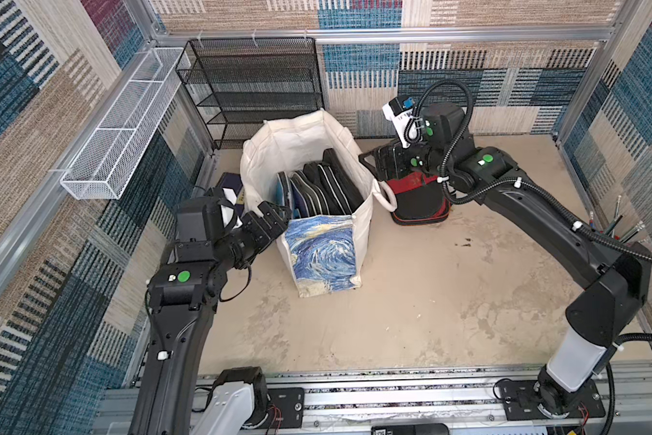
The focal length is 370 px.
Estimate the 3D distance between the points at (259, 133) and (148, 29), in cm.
39.5
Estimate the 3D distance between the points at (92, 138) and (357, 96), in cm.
67.9
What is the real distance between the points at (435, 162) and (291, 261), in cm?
37.7
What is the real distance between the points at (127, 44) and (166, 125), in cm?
23.2
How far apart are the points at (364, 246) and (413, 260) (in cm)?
18.8
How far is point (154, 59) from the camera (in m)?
0.919
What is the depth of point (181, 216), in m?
0.518
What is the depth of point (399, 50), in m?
1.020
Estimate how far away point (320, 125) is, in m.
0.919
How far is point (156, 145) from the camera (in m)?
0.976
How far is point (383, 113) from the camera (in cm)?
69.2
